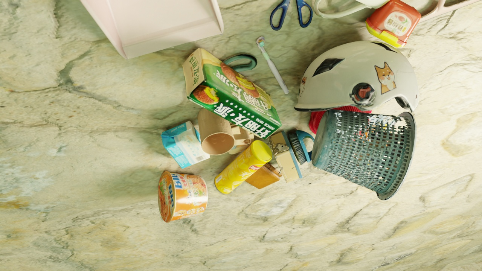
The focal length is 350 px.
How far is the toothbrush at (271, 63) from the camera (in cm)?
82.3
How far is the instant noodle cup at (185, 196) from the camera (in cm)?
104.4
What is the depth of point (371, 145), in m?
1.030
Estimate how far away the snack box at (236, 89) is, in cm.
77.4
